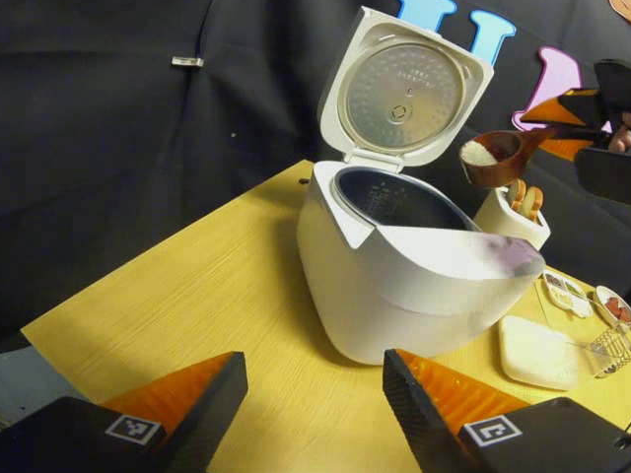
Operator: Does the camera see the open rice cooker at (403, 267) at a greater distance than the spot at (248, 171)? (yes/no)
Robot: No
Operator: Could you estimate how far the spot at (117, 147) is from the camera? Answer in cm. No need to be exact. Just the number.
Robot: 67
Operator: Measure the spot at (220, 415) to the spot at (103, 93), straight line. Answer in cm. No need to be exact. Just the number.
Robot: 77
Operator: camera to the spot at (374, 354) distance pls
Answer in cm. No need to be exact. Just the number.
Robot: 30
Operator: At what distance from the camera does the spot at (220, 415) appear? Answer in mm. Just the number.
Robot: 107
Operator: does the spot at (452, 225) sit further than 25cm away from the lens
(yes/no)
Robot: Yes
